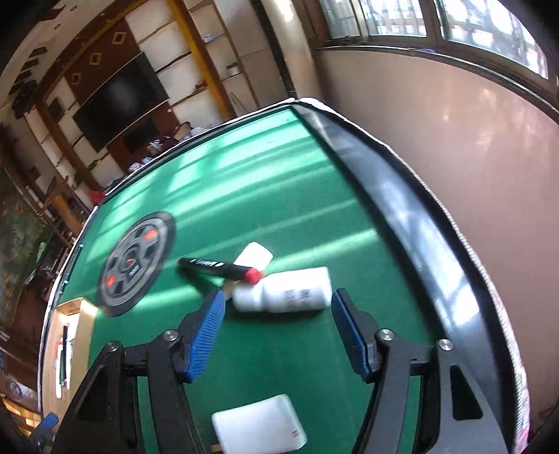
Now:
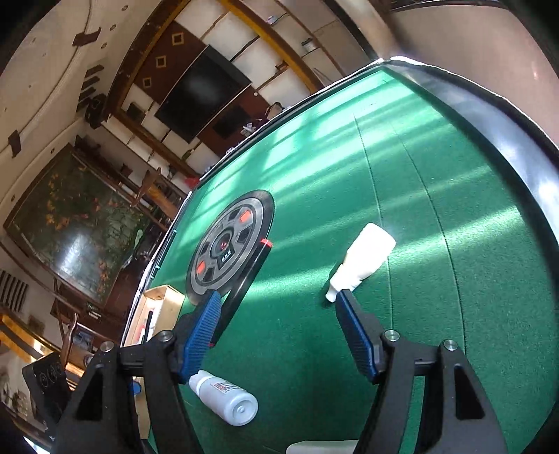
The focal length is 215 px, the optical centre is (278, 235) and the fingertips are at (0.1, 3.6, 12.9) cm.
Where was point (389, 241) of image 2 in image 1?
[268, 255]
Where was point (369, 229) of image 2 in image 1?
[252, 246]
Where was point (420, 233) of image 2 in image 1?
[293, 249]
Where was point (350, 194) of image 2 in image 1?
[240, 220]
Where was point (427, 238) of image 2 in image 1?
[297, 253]
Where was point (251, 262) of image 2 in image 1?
[156, 275]
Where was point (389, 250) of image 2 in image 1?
[267, 262]
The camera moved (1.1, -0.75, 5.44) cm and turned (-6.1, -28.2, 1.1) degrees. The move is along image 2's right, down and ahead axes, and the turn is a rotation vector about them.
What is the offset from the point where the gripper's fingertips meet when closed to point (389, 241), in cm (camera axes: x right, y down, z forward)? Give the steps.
In image 1: (268, 255)
Lens distortion: too large to triangulate
Estimated depth ≈ 13.3 cm
Right of the camera ≈ 7.6 cm
Down from the camera ≈ 0.4 cm
From the fingertips = (right, down, depth) − fingertips = (7.6, 0.4, 13.3) − (0.1, 3.6, 12.9) = (7.5, -3.2, 0.4) cm
Between the fingers? no
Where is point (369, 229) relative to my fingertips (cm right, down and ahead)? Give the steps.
In image 1: (252, 246)
Lens distortion: small
With the camera's turn undone = (252, 246) rotated by (6.1, 28.2, -1.1) degrees = (362, 222)
Shift in x = 362 − 369 = -7 px, too small to triangulate
Estimated depth ≈ 14.2 cm
Right of the camera ≈ 6.4 cm
Down from the camera ≈ -0.4 cm
From the fingertips = (right, down, depth) − fingertips = (6.4, -0.4, 14.2) − (0.1, 3.6, 12.9) = (6.3, -4.0, 1.3) cm
Between the fingers? no
